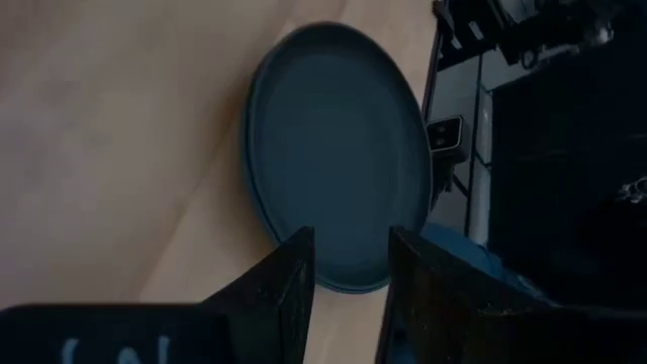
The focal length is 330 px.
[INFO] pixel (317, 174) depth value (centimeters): 25.5
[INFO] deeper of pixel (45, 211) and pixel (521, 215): pixel (521, 215)
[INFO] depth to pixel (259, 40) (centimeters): 24.9
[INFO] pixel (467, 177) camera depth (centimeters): 277.2
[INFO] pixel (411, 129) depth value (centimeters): 31.6
